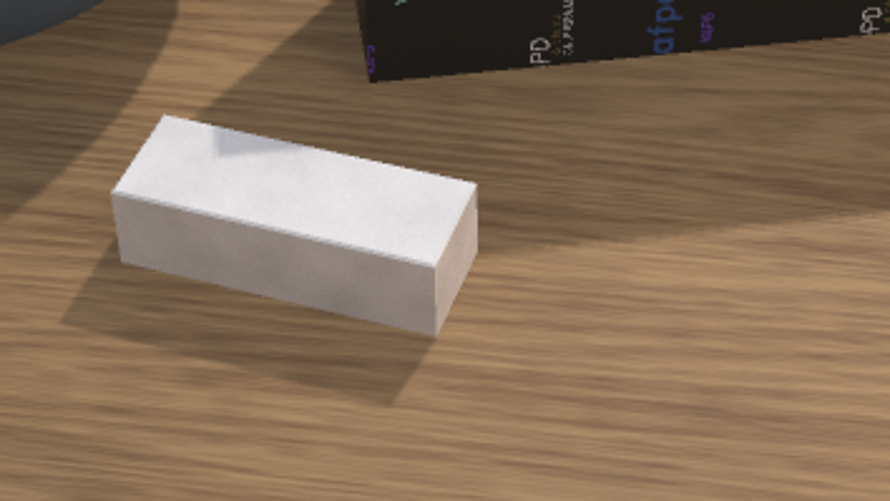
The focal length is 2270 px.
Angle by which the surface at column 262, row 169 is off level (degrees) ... 0
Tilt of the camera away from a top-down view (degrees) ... 46
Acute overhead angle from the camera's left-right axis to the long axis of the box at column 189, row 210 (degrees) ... 19
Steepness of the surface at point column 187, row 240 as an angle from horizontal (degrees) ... 90
